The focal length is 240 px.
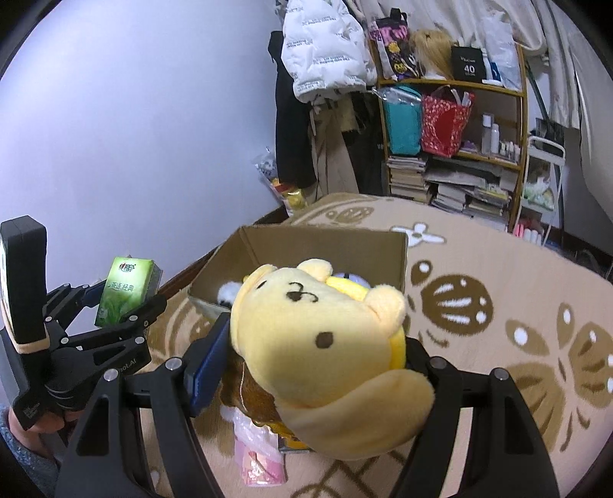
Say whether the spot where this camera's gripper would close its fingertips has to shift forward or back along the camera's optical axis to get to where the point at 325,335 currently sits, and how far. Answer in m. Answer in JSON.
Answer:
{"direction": "back", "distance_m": 0.057}

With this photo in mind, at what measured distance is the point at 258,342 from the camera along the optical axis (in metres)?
0.077

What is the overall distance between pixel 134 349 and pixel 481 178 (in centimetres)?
121.8

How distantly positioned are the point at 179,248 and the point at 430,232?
116.0cm

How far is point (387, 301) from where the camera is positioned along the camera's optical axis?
0.082m

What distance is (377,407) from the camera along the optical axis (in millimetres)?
57

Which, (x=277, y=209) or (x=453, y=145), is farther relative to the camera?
(x=277, y=209)

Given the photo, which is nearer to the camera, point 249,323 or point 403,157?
point 249,323

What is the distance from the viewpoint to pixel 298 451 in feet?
0.578

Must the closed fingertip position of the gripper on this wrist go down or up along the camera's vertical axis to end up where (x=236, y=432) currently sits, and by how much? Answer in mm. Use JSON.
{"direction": "down", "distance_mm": 148}

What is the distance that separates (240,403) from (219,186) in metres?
1.217

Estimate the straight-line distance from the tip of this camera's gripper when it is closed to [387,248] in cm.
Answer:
18.2

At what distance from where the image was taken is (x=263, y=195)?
132.1 cm

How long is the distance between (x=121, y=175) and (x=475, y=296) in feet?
4.201

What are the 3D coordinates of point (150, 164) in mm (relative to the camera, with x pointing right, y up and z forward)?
(-733, 424, 873)

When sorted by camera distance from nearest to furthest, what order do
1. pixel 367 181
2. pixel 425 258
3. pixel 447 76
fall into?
pixel 425 258
pixel 447 76
pixel 367 181

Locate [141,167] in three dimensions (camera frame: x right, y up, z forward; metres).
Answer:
(-0.769, 0.405, 0.849)

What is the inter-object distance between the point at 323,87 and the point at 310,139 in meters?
0.347

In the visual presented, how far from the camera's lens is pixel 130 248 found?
922 millimetres

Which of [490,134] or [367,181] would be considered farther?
[367,181]

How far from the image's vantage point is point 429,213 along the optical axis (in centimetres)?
47.4

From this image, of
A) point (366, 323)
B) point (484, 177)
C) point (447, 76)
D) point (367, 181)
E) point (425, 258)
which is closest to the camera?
point (366, 323)

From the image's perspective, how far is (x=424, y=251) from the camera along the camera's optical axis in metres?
0.375

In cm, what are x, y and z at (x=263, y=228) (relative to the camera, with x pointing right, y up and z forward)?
(-6.1, 3.7, 33.5)

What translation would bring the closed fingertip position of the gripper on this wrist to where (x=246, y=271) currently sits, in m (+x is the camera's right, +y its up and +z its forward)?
(-0.097, 0.009, 0.238)

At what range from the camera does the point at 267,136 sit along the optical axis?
117.9 cm

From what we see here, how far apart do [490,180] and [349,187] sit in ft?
2.415
